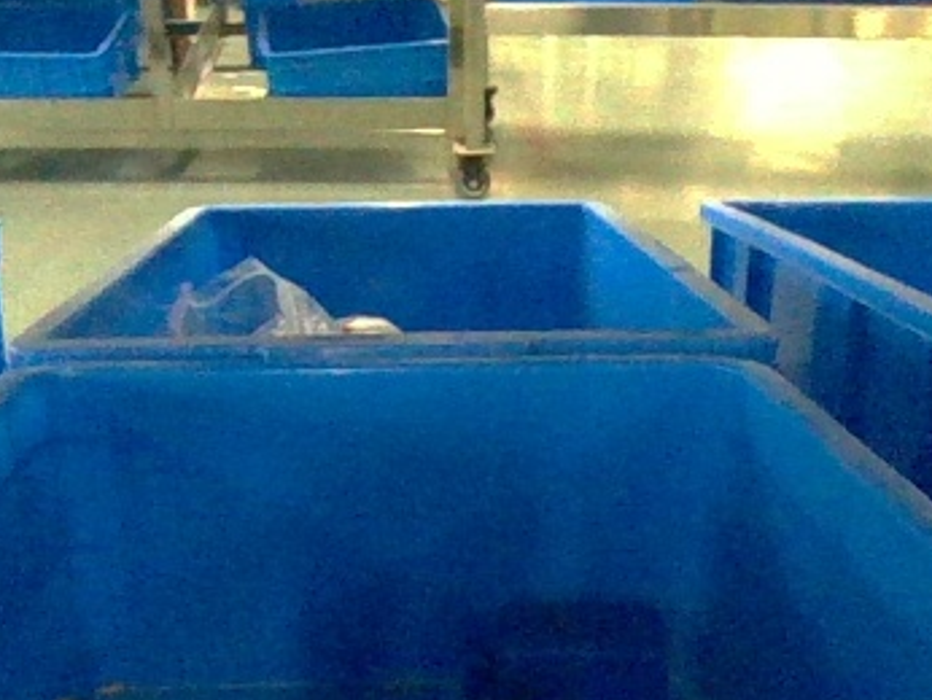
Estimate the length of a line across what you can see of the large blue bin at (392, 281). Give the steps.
Physical span: about 33.9 cm
Edge pixels: (103, 281), (707, 281)
Span in the image = 707 - 103 = 604 px
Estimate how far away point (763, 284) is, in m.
0.795
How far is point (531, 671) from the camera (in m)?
0.458
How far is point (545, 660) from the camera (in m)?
0.457
